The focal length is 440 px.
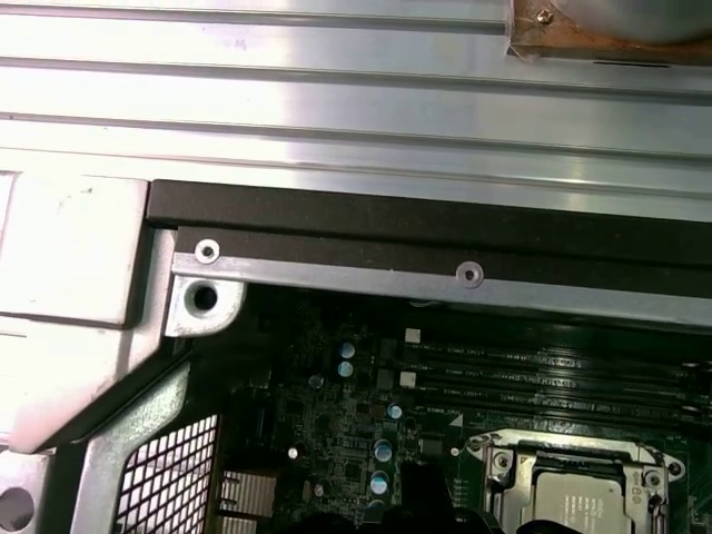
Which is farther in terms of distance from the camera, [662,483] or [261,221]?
[662,483]

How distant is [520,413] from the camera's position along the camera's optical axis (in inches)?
8.48

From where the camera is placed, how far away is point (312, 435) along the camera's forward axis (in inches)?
8.68

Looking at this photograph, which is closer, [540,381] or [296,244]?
[296,244]

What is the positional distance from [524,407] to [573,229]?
0.514ft

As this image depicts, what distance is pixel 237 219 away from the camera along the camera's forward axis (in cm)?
8.8

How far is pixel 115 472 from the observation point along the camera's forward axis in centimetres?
10.1

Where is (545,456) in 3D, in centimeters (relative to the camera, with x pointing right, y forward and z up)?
(9.2, 21.3, -8.9)

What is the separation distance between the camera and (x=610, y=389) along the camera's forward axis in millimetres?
213

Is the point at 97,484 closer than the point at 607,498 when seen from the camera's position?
Yes

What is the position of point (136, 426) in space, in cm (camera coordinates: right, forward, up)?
(-5.1, 10.2, -3.6)

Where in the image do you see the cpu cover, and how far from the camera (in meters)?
[562, 448], 0.213 meters

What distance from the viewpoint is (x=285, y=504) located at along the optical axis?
0.22 meters

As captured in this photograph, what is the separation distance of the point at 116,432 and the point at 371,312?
140 millimetres

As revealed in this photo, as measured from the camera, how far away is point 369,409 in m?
0.22

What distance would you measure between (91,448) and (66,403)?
1.7 centimetres

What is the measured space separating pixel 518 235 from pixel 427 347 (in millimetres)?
144

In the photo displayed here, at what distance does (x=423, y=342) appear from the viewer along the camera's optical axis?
0.727ft
